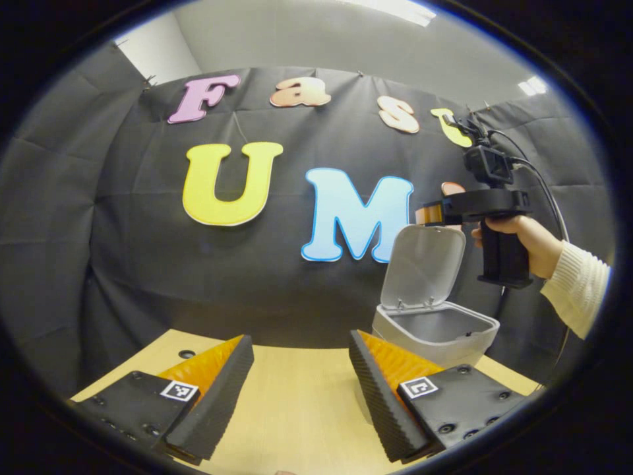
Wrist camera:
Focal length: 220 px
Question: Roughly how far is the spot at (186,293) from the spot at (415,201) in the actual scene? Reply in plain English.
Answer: roughly 98.2 cm

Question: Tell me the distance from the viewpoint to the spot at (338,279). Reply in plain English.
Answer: It's about 72.8 cm away.

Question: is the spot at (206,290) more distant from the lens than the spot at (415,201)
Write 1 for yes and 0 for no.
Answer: 0

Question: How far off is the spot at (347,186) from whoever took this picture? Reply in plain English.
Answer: I'd say 72.8 cm.

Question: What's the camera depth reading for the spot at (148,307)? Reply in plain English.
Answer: It's about 61.8 cm away.

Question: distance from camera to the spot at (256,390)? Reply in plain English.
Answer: Around 42.5 cm.

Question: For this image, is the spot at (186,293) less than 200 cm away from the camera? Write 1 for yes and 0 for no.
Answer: 1

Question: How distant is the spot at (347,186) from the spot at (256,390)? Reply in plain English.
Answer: approx 80.2 cm

